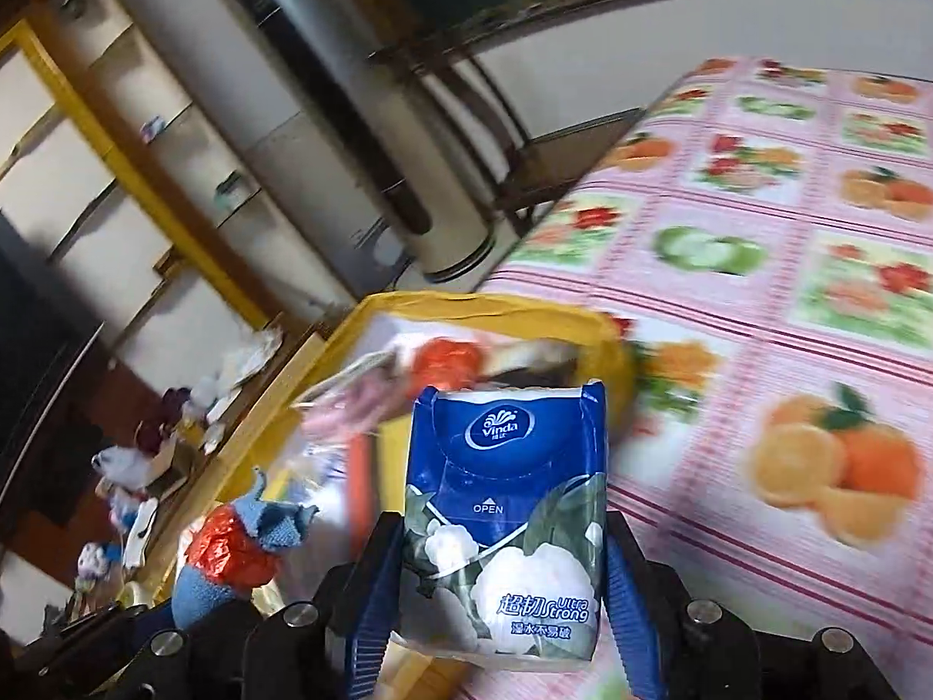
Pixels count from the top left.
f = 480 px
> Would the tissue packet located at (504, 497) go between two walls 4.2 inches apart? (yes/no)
Yes
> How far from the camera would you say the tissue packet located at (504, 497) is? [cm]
11.3 centimetres
